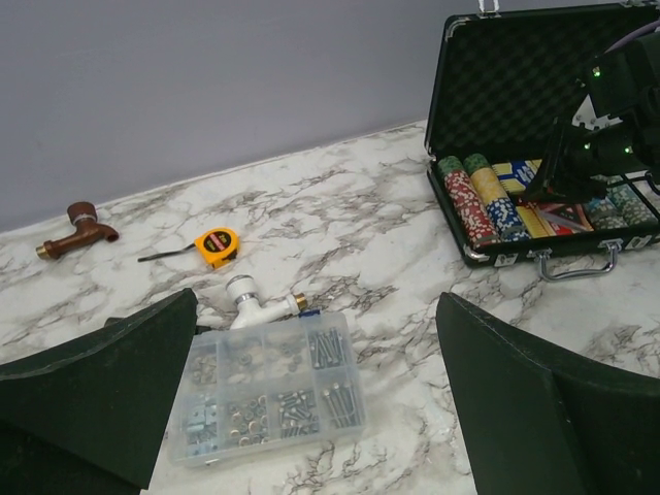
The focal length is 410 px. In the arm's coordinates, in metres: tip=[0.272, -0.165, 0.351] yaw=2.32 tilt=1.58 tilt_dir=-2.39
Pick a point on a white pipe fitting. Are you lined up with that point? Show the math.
White pipe fitting: pixel (241, 288)
Where the gripper would land, going straight down: (329, 487)
Offset right in the image: about -0.112 m
Offset up in the image: about 0.217 m
Image right, in the arm's axes = (cos(yaw), sin(yaw)) = (cos(2.32), sin(2.32)) = (-0.681, 0.732)
Image up, in the arm's axes = (-sin(yaw), cos(yaw)) = (-0.732, -0.681)
Move = offset right * image right + offset up * image up = -0.112 * (-0.681, 0.732) + 0.217 * (-0.732, -0.681) = (-0.083, -0.230) m
Goal = tip + move = (0.272, -0.165) + (-0.083, -0.230) = (0.189, -0.395) m
Length of the move = sqrt((-0.083)^2 + (-0.230)^2) = 0.245 m
Lined up (within 0.02 m)? 0.245 >= 0.02, so no
